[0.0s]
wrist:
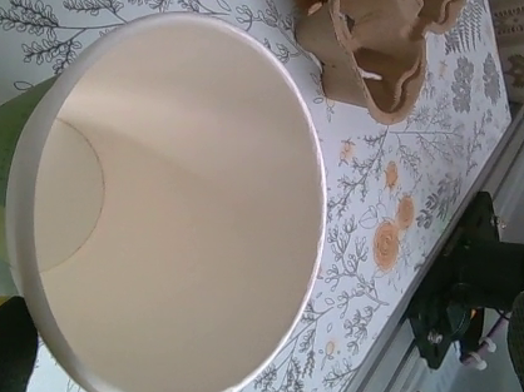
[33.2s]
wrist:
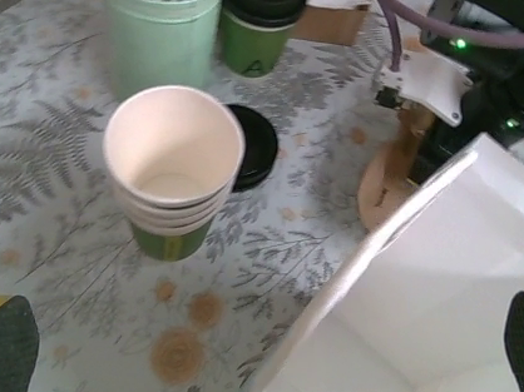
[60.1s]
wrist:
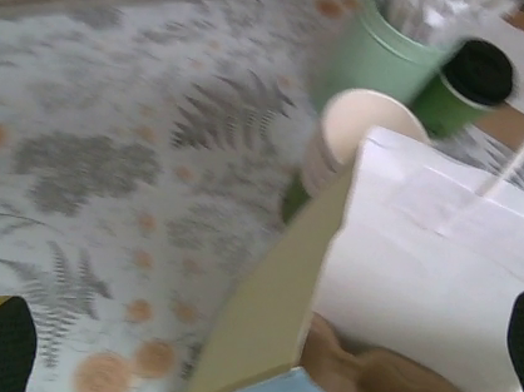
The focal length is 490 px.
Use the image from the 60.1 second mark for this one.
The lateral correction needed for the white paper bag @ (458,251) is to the right.
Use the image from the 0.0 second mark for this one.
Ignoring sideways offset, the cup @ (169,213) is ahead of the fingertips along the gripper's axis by 80 mm.
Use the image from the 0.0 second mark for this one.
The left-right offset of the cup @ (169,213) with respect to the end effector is 36 mm to the left.
